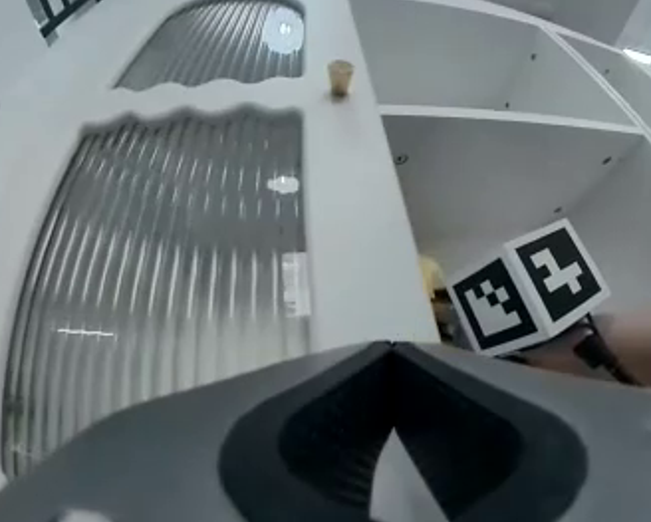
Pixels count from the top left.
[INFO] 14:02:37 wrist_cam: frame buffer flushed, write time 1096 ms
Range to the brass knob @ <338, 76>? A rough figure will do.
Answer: roughly 8 inches
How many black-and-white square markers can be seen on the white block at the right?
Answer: Two markers
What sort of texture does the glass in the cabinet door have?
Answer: The glass is ribbed, with grooves running up and down.
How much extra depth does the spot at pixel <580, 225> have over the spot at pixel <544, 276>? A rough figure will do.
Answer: roughly 9 inches
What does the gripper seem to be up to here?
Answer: It seems to be working at a white cabinet, perhaps to open or close its door.
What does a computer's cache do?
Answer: A cache keeps recently or often used data close at hand so it can be fetched faster.
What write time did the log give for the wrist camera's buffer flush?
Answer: The log gave a write time of 1096 ms.
